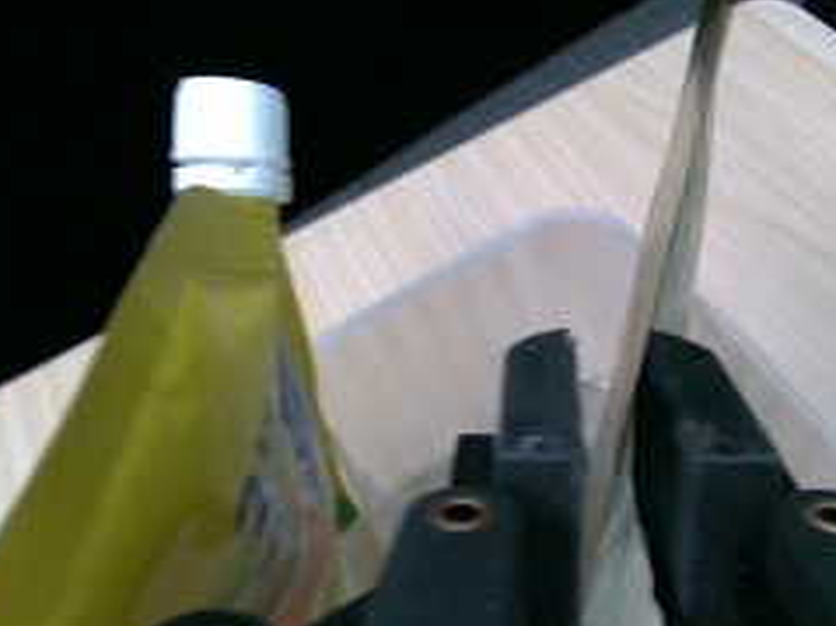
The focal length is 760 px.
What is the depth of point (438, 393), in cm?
28.4
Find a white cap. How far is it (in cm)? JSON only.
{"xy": [232, 138], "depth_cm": 13.9}
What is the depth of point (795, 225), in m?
0.35
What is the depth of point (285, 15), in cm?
83.9
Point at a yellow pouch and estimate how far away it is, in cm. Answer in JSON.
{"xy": [169, 519], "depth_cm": 8.6}
